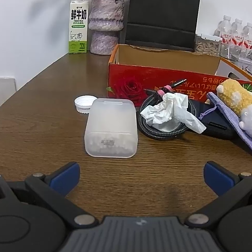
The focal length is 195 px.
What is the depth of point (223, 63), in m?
0.557
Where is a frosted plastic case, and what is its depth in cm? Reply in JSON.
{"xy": [111, 126], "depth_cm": 23.5}
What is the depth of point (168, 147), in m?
0.272
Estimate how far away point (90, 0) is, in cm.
67.7
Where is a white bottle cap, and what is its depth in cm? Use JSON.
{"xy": [85, 101], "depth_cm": 33.1}
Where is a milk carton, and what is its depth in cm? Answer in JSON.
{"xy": [77, 25], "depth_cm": 66.2}
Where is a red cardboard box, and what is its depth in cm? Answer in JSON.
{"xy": [156, 82], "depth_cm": 36.9}
